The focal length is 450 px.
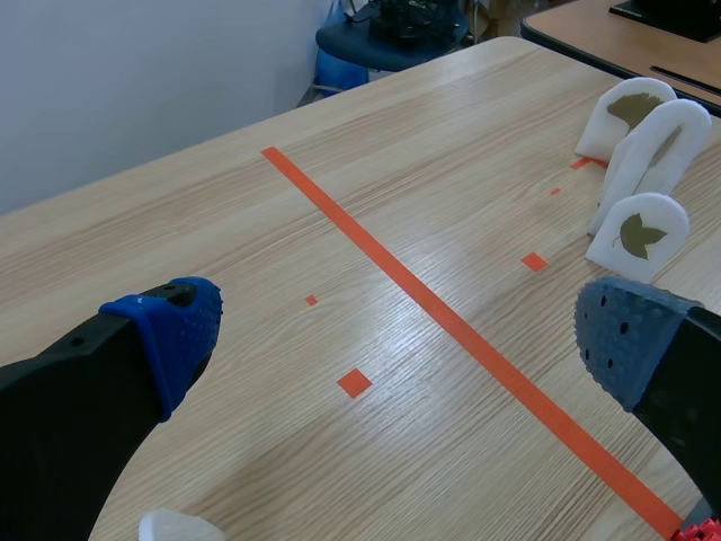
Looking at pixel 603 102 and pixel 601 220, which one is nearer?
pixel 601 220

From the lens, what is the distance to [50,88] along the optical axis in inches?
30.07

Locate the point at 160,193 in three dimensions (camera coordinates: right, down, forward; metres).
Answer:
(-0.231, -0.098, 0.501)

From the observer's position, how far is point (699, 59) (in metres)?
0.736

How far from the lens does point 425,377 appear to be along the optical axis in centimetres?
35.1

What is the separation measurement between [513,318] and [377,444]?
0.164 m

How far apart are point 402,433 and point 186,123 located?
1.122 m

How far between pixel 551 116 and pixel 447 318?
39.1 centimetres

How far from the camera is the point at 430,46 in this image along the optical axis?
1543 millimetres

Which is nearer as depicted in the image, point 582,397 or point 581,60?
point 582,397

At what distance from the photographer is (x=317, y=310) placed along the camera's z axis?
394 mm

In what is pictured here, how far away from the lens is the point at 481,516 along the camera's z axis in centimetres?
28.5

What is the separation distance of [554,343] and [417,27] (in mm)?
1522

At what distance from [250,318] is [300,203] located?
0.158 metres

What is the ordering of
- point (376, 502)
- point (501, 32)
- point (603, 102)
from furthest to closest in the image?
point (501, 32) → point (603, 102) → point (376, 502)

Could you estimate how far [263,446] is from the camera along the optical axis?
31.5 cm

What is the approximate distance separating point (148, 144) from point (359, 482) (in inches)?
39.97

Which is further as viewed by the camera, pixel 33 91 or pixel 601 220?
pixel 33 91

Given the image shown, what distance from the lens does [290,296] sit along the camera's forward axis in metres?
0.404

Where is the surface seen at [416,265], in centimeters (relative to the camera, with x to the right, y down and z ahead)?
(5.0, -1.3, 42.9)

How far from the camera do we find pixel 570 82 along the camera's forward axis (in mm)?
676

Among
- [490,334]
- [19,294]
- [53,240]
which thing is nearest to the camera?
[490,334]

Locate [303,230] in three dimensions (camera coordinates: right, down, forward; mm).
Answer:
(-63, -51, 462)
